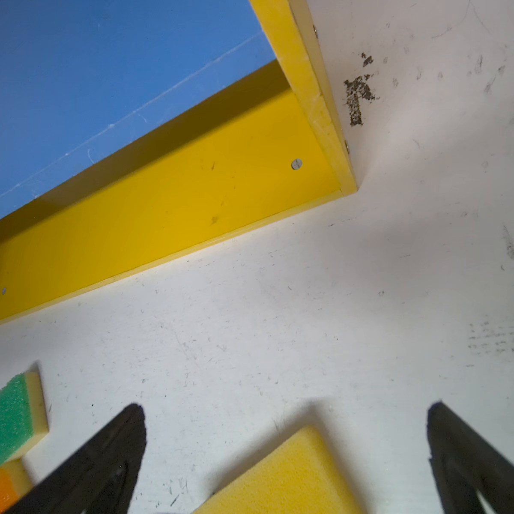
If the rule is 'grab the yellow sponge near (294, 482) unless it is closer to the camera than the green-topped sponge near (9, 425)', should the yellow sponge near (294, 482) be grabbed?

No.

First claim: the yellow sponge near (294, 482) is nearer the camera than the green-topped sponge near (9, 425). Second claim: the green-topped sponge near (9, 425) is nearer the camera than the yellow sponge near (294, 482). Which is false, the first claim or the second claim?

The second claim.

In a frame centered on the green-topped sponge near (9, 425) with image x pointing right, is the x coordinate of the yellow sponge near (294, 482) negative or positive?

Positive.

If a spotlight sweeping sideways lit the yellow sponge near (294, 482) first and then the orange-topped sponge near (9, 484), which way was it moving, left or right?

Left.

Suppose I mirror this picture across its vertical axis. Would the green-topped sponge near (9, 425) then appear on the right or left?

Right.

